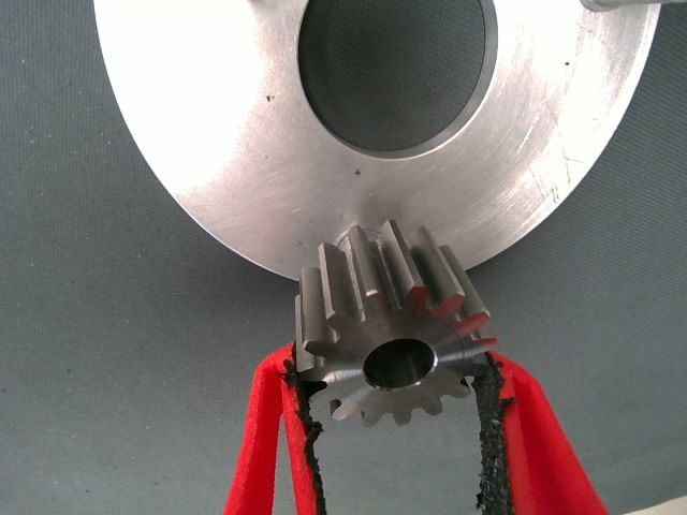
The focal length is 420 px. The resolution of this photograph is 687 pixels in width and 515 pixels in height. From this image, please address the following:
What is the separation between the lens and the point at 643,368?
19.2 centimetres

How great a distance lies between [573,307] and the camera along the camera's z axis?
0.17 metres

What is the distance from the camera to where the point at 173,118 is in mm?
98

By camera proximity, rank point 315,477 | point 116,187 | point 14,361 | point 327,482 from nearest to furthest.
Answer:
point 315,477
point 116,187
point 14,361
point 327,482

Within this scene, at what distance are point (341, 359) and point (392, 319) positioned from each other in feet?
0.04

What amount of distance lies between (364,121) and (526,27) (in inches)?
1.79

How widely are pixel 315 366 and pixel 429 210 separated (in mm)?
60

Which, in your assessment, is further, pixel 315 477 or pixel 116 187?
pixel 116 187

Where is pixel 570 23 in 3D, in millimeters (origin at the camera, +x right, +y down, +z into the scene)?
(54, -59, 102)

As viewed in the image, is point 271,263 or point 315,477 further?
point 271,263

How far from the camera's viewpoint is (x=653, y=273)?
0.16 m

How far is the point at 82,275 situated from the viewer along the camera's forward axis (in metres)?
0.12

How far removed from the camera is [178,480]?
175 millimetres

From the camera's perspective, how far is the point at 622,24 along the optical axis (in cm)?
10.4

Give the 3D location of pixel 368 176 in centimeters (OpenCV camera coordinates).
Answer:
(0.5, -2.3, 11.3)

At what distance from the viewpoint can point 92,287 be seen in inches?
4.93

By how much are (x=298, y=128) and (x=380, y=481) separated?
16.9 centimetres

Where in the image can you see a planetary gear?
(392,342)
